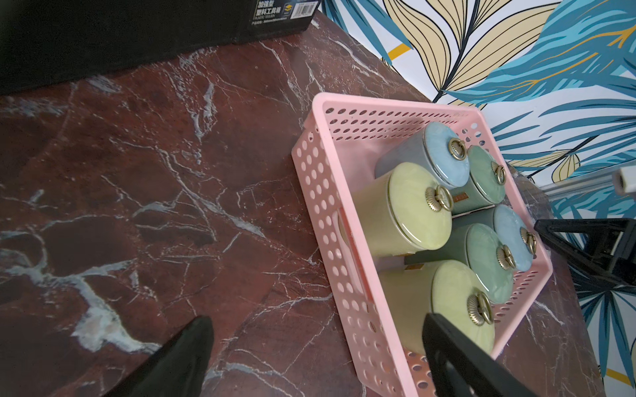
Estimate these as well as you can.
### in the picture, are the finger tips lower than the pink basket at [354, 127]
Yes.

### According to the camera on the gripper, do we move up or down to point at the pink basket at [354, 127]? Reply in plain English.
That's a move up.

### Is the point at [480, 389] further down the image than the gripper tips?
Yes.

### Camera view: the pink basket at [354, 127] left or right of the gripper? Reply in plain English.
The pink basket at [354, 127]? right.

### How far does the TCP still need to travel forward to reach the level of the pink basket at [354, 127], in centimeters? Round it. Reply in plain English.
21 cm from the fingertips.

